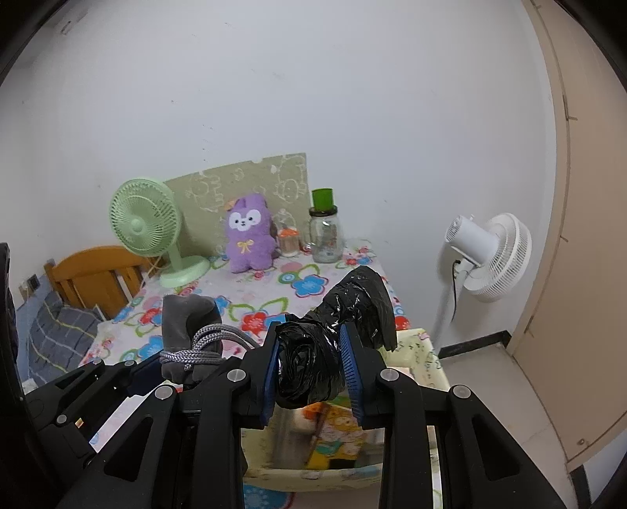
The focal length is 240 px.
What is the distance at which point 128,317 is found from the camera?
49.6 centimetres

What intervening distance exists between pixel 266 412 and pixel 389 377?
0.143ft

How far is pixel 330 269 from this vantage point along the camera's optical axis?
0.600m

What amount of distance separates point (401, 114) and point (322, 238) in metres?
0.446

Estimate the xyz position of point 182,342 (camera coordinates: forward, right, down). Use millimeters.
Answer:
(114, -71, 41)

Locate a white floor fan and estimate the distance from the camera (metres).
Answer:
(490,255), 0.557 metres

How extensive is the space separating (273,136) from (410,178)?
0.426 meters

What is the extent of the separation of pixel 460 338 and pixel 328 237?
961 millimetres

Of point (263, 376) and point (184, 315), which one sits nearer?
point (263, 376)

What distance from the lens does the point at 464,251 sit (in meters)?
0.597

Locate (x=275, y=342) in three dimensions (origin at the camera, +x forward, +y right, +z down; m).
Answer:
(0.101, -0.016, 0.032)

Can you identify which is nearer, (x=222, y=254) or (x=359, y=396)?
(x=359, y=396)

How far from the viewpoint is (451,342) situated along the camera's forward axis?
105.4 centimetres

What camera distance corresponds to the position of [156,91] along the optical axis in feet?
1.611

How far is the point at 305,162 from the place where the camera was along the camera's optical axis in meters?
0.644

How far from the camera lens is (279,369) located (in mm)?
100

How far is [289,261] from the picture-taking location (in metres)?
0.664

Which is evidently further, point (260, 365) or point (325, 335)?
point (325, 335)
